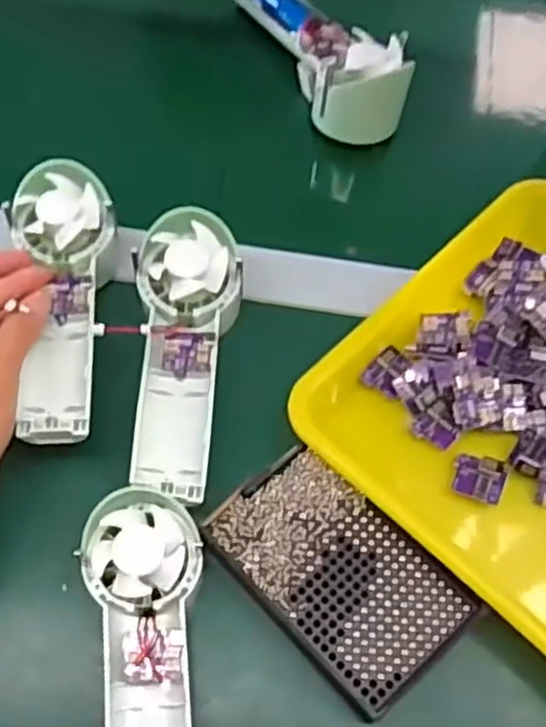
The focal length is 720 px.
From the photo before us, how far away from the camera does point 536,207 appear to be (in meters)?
0.499

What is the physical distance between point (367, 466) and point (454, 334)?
0.101 meters

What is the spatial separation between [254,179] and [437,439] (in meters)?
0.755

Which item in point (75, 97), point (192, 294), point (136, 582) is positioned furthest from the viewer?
point (75, 97)

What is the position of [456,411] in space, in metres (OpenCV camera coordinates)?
(0.107, 0.031, 0.429)

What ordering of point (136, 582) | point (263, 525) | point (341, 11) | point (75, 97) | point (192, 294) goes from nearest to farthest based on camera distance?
point (136, 582) < point (263, 525) < point (192, 294) < point (341, 11) < point (75, 97)

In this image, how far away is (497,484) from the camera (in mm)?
417

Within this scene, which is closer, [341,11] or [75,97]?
[341,11]

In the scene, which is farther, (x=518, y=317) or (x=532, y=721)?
(x=518, y=317)

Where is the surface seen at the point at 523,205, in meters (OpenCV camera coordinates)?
(0.160, -0.097, 0.497)

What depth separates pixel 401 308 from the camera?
455 mm

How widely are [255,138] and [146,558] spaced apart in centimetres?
83.0

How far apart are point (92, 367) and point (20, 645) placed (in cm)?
16.3

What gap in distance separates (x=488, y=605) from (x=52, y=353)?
11.12 inches

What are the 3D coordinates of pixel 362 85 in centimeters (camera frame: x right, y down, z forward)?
(5.8, -18.3, 52.7)

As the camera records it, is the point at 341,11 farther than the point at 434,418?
Yes

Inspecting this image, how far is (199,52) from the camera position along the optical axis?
1.016 metres

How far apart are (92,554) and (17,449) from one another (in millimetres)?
80

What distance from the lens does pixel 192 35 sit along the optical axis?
3.287ft

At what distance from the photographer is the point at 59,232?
443 mm

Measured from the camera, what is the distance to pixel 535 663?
360mm

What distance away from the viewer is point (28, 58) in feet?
3.142

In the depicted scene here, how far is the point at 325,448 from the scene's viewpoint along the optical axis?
413mm
